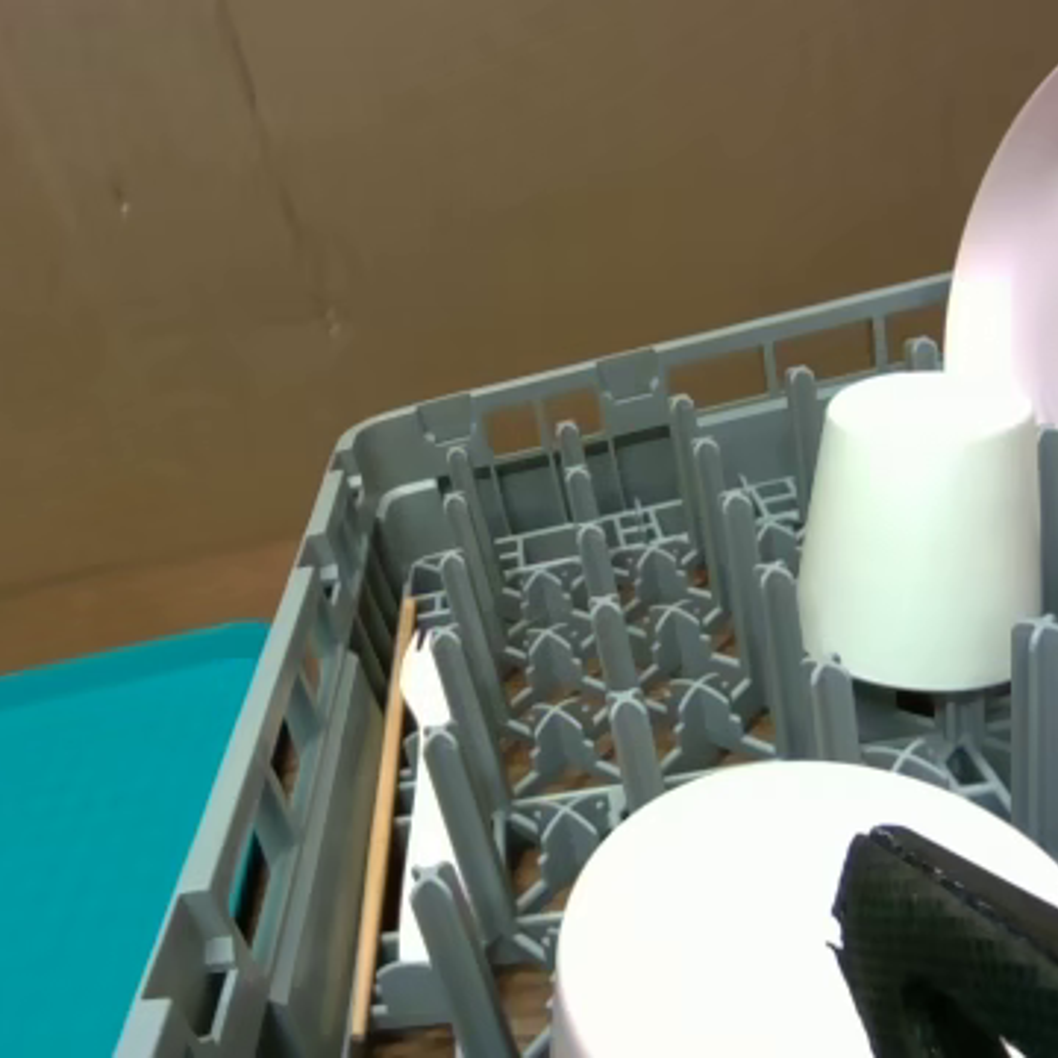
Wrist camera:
Input: What is the maximum extent of the white bowl at (918, 571)?
Output: Estimated 9.9 cm.
Input: Work out how far the teal tray is from the camera's viewpoint.
Output: The camera is 49.4 cm from the teal tray.
Input: How far is the white bowl at (918, 571) from me, looking through this camera?
Output: Looks like 28.3 cm.
